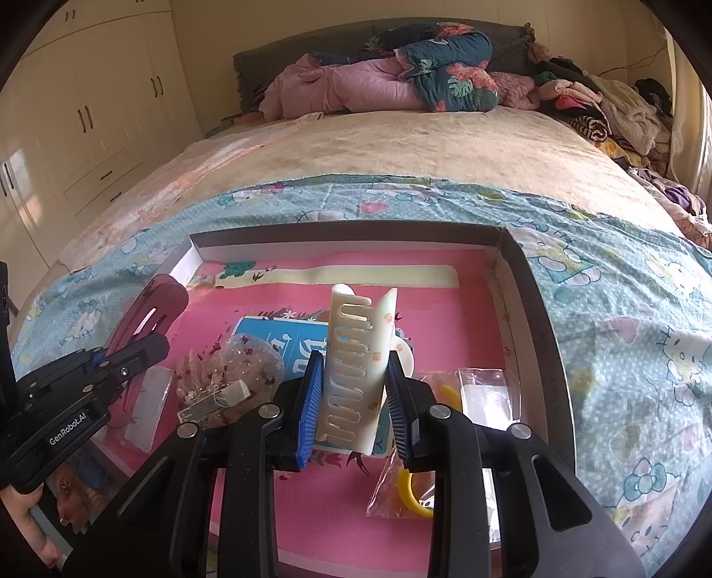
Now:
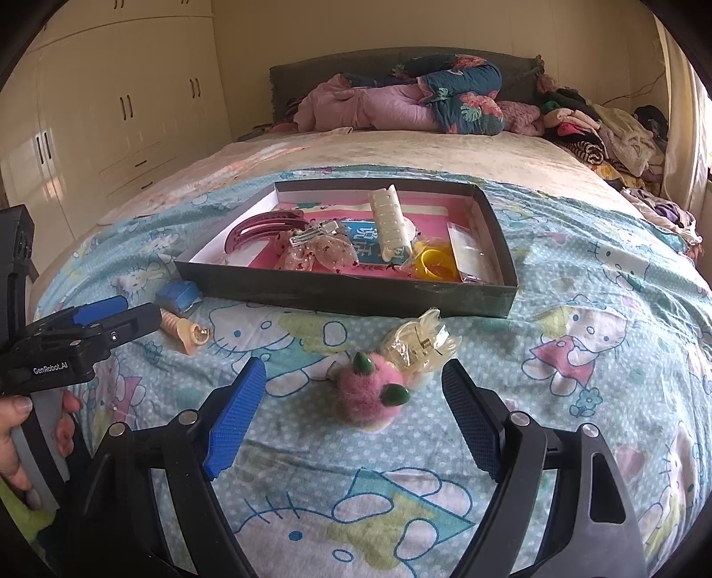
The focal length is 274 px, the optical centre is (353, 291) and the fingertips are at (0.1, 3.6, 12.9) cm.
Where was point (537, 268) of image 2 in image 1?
[600, 426]
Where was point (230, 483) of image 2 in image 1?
out of view
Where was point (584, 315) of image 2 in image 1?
[637, 514]
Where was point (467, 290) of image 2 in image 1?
out of view
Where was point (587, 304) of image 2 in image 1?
[646, 485]
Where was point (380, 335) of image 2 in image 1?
out of view
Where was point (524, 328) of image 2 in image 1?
out of view
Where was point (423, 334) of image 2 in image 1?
out of view
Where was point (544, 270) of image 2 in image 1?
[608, 424]
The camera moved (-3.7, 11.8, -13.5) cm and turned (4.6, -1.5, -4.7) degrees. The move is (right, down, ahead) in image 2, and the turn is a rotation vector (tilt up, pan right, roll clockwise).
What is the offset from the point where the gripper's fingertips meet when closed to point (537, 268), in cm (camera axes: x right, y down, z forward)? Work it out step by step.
Match in image 1: (600, 426)
Lens distortion: too large to triangulate
Estimated depth ≈ 21.7 cm
Right of the camera ≈ 17.5 cm
Down from the camera ≈ -2.2 cm
Offset = (right, down, depth) - fingertips = (17.5, -2.2, 21.7) - (0.1, 3.6, 12.9) = (17.4, -5.8, 8.8) cm
Between the fingers? no
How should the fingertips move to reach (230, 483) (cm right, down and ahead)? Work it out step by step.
Match in image 1: out of view, so can't triangulate
Estimated depth ≈ 11.5 cm
Right of the camera ≈ -7.0 cm
Down from the camera ≈ 10.9 cm
Offset = (right, down, depth) - fingertips = (-7.0, 10.9, 11.5) - (0.1, 3.6, 12.9) = (-7.1, 7.3, -1.4) cm
Between the fingers? no
